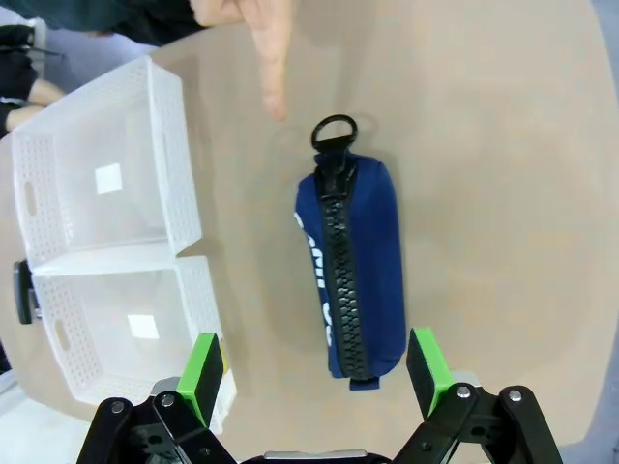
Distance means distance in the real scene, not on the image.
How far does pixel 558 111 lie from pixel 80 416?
0.93 m

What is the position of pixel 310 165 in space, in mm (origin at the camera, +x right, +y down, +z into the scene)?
(0, -72, 348)

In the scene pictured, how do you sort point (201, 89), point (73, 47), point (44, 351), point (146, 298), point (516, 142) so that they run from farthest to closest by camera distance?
point (73, 47) → point (44, 351) → point (146, 298) → point (201, 89) → point (516, 142)

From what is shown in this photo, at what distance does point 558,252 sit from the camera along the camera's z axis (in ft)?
1.00

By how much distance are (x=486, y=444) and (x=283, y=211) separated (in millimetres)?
305

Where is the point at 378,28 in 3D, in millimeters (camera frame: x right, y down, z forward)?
(67, -208, 303)

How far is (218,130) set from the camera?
1.191 ft

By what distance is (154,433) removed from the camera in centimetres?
8.5

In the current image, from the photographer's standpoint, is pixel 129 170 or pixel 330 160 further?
pixel 129 170

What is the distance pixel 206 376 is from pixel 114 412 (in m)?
0.04

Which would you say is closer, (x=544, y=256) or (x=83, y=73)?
(x=544, y=256)

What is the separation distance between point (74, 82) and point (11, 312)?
130.5cm

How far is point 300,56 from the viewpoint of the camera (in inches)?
12.87

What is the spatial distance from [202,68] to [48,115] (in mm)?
227

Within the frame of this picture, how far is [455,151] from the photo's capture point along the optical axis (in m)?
0.31

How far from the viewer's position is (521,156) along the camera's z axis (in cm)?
29.7

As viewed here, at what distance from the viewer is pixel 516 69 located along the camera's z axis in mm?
279

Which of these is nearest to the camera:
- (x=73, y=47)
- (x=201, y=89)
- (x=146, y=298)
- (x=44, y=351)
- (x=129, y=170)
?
(x=201, y=89)

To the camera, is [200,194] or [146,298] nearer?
[200,194]

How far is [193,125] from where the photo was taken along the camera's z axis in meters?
0.37

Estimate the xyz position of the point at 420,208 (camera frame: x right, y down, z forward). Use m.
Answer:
(0.107, -0.028, 0.332)

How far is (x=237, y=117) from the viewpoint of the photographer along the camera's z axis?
355 millimetres

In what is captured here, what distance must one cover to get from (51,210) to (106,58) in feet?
4.14
